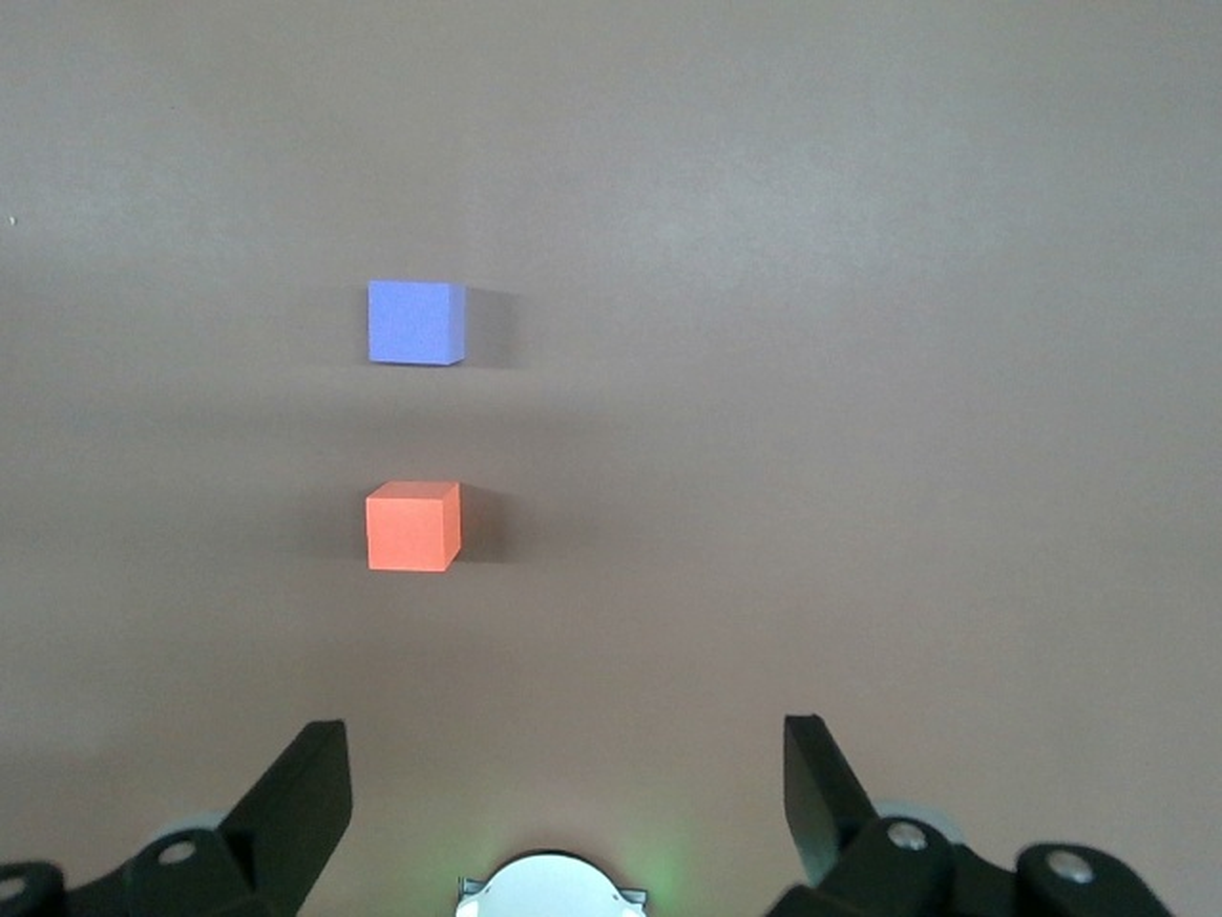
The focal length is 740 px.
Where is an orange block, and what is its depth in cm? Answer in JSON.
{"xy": [413, 524], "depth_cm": 58.8}
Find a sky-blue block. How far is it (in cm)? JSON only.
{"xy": [417, 319], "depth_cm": 55.4}
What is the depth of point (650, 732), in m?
0.690
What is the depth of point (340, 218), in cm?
59.7
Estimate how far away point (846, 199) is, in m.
0.582
